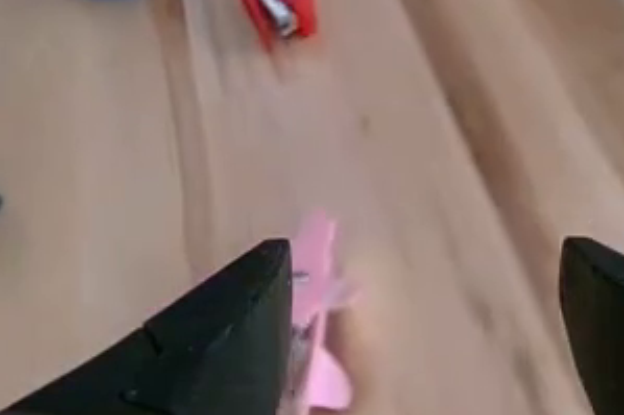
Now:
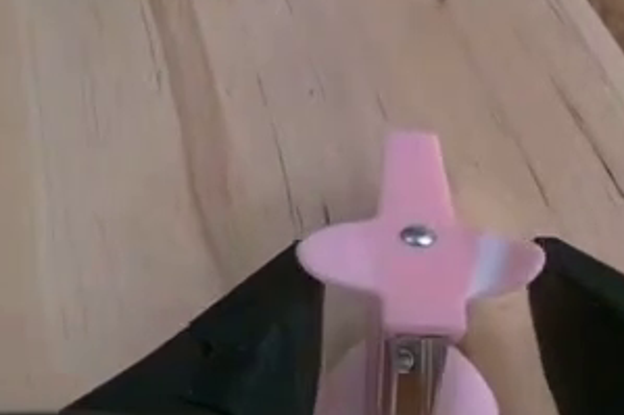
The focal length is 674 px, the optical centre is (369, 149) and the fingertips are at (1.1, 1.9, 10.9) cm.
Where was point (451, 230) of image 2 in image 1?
[325, 266]
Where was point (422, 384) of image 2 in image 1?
[305, 364]
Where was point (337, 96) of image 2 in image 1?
[286, 188]
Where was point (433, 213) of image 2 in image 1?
[319, 258]
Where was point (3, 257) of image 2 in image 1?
[62, 276]
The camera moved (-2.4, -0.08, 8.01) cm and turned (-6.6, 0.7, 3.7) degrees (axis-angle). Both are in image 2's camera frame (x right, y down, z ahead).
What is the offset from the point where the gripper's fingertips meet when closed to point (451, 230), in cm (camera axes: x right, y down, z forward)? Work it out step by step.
In image 1: (325, 266)
Lens distortion: small
With the camera's turn undone = (325, 266) rotated by (6.6, -0.7, -3.7) degrees = (322, 190)
Shift in x = 322 − 451 = -129 px
Pixels from centre = 322 − 369 = -47 px
Depth = (focal length × move right − pixels from centre × move ahead) ÷ shift = (674 × (-2.4) − (-47) × 8.01) ÷ (-129) = (-1617.6 − (-376.47)) ÷ (-129) = -1241.13 ÷ (-129) = 9.6 cm
Right of the camera = (x − centre x) × depth ÷ focal length = (451 − 369) × 9.6 ÷ 674 = 1.2 cm
Down from the camera = (y − centre y) × depth ÷ focal length = (230 − 149) × 9.6 ÷ 674 = 1.2 cm
Offset = (right, down, depth) − fingertips = (1.2, 1.2, 9.6) − (1.1, 1.9, 10.9) = (0.1, -0.7, -1.3) cm
Between the fingers? maybe
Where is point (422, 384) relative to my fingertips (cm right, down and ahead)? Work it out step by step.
In image 1: (305, 364)
Lens distortion: small
With the camera's turn undone = (305, 364) rotated by (6.6, -0.7, -3.7) degrees = (310, 285)
Shift in x = 310 − 422 = -112 px
Pixels from centre = 310 − 369 = -59 px
Depth = (focal length × move right − pixels from centre × move ahead) ÷ shift = (674 × (-2.4) − (-59) × 8.01) ÷ (-112) = (-1617.6 − (-472.59)) ÷ (-112) = -1145.01 ÷ (-112) = 10.2 cm
Right of the camera = (x − centre x) × depth ÷ focal length = (422 − 369) × 10.2 ÷ 674 = 0.8 cm
Down from the camera = (y − centre y) × depth ÷ focal length = (384 − 149) × 10.2 ÷ 674 = 3.6 cm
Offset = (right, down, depth) − fingertips = (0.8, 3.6, 10.2) − (1.1, 1.9, 10.9) = (-0.3, 1.7, -0.7) cm
Between the fingers? maybe
